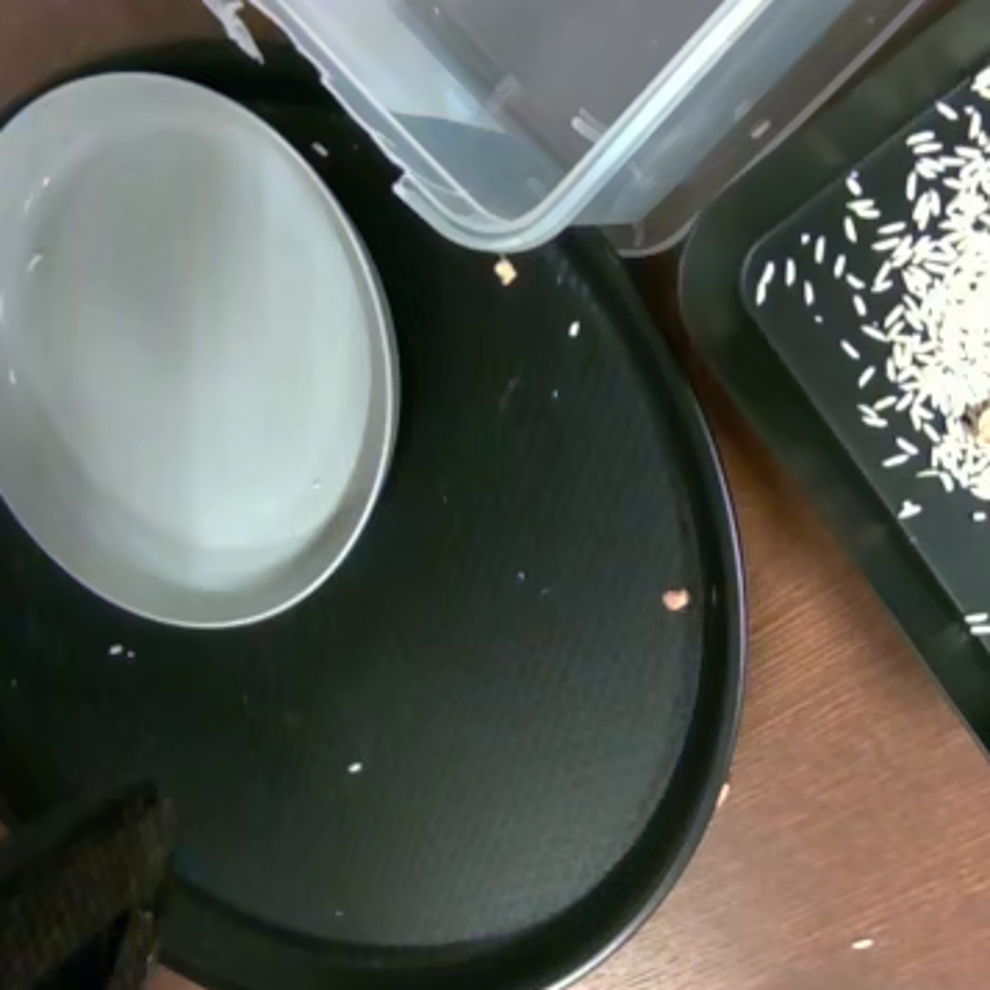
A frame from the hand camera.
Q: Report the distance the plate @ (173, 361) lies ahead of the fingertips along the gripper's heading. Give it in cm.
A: The approach-axis offset between the TCP and the plate @ (173, 361) is 24.2 cm.
